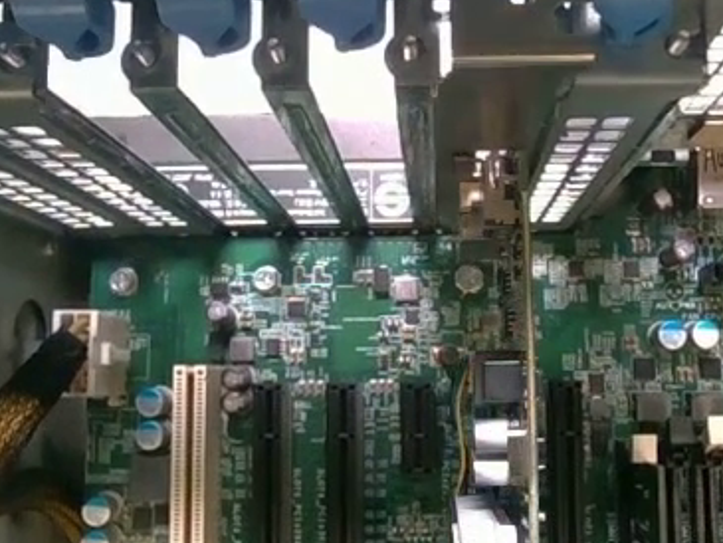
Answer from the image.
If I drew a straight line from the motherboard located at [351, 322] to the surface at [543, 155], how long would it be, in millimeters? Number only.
93
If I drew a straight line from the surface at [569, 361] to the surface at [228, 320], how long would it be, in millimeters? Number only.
98
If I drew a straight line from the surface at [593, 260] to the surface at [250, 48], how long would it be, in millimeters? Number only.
133
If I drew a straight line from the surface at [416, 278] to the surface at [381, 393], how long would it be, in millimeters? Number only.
35
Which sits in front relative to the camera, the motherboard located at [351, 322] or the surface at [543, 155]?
surface at [543, 155]
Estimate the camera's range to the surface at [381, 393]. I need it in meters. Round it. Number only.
0.22
